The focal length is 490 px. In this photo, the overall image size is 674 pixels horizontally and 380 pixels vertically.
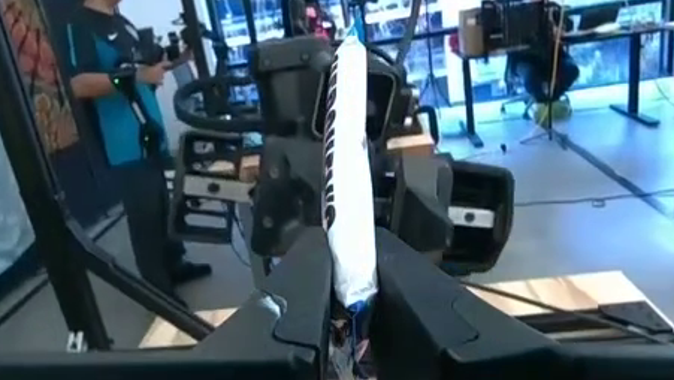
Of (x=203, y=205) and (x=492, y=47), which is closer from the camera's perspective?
(x=203, y=205)

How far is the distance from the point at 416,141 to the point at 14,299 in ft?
8.953

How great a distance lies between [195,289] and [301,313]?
277.5cm

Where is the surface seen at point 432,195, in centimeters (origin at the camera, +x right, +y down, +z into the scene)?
(4.4, 0.2, 22.8)

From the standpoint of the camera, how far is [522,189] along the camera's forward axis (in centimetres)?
332.2

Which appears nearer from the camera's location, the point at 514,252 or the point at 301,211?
the point at 301,211

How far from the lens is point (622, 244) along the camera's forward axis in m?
2.488

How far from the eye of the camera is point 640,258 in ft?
7.709

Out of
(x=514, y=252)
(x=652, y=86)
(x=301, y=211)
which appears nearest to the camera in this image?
(x=301, y=211)

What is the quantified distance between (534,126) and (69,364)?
4916mm

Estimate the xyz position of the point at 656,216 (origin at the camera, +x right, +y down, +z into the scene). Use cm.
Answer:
(172.0, 13.8, 272.1)

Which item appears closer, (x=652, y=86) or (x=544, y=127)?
(x=544, y=127)

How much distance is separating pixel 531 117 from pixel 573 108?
1.685 ft

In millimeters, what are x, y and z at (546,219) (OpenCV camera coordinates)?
(1191, 164, 2863)

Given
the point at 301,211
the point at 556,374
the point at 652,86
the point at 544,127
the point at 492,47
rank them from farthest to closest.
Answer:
the point at 652,86
the point at 544,127
the point at 492,47
the point at 301,211
the point at 556,374

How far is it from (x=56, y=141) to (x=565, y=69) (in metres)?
4.115

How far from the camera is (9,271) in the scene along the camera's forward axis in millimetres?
2895

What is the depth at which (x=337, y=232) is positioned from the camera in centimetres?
9.2

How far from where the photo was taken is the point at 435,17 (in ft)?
15.341

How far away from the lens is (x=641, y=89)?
15.759 ft

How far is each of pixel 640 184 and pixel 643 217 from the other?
0.465 m

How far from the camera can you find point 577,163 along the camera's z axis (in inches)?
141.41

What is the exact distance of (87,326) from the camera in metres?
0.629
